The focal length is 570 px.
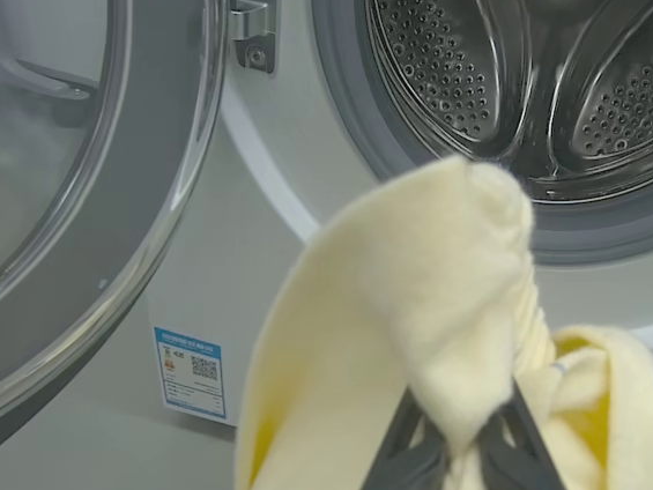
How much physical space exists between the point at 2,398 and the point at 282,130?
0.265 meters

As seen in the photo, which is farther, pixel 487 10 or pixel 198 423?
pixel 198 423

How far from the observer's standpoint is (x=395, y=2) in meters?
0.406

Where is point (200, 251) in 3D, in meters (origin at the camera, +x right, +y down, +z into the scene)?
(-0.099, 0.008, 0.499)

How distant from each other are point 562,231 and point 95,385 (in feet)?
1.788

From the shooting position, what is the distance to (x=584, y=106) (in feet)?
1.334

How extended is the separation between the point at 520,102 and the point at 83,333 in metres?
0.329

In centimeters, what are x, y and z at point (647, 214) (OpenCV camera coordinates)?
(22.8, -2.6, 37.3)

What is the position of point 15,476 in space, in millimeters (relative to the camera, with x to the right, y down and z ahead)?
(-296, 224, 582)

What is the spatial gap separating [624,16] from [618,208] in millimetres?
129

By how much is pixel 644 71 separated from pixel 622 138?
4.8 cm

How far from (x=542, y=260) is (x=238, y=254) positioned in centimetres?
24.4

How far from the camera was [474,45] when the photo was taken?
0.421 m

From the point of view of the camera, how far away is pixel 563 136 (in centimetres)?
41.8

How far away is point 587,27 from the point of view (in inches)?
15.17

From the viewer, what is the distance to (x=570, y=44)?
39.5 cm

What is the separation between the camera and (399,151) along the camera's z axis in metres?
0.421

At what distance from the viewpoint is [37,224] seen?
30.4 centimetres

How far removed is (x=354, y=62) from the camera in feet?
1.322
